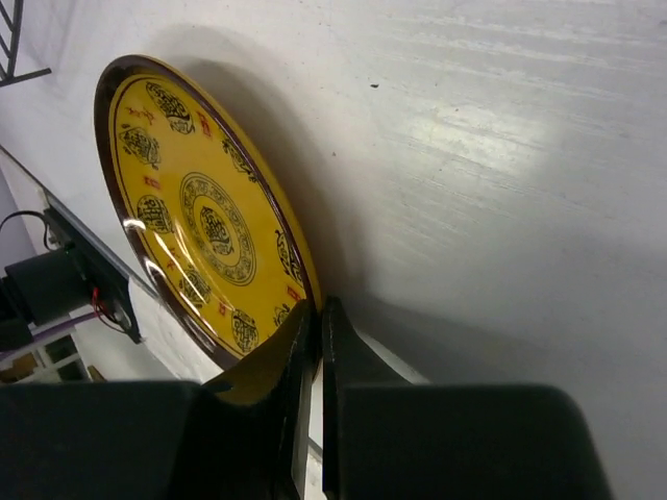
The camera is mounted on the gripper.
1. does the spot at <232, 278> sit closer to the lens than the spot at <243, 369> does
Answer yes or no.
No.
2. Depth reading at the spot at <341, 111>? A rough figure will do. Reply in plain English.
I'd say 11 cm.
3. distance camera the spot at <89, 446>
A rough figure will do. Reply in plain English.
Estimated at 3 cm.
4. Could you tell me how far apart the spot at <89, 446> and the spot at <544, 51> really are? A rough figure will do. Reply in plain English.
They're about 9 cm apart.
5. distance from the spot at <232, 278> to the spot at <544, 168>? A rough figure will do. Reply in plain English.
14 cm
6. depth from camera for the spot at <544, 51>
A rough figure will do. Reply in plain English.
Roughly 7 cm.
